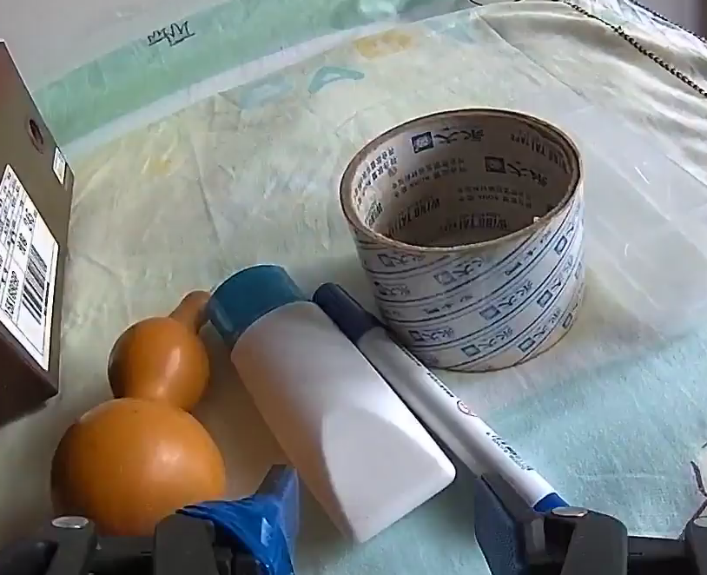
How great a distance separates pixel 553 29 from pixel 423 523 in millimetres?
344

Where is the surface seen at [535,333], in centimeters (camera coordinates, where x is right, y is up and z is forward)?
(5.7, -1.4, 19.8)

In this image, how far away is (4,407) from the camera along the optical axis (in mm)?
241

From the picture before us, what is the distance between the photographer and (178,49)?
411 millimetres

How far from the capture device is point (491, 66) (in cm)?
37.8

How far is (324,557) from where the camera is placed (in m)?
0.181

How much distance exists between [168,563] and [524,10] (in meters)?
0.437

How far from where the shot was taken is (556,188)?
21.1 centimetres

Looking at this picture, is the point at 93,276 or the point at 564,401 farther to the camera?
the point at 93,276

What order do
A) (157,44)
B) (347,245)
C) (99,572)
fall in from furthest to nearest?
(157,44) > (347,245) > (99,572)

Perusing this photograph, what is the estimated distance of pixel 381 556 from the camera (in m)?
0.177

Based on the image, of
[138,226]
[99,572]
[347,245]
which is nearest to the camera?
[99,572]

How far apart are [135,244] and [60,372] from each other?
0.282 ft

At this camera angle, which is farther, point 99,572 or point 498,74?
point 498,74

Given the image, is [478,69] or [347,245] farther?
[478,69]

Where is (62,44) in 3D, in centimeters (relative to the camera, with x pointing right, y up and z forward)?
(-20.5, 17.1, 40.0)

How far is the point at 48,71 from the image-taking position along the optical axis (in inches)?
16.07

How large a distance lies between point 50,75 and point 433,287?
14.36 inches

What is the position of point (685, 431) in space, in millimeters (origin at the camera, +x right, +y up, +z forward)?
(102, -44, 178)

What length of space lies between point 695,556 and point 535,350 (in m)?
0.137

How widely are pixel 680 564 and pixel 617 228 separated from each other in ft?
0.650

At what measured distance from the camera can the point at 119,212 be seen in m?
0.366

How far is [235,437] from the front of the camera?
0.715 ft
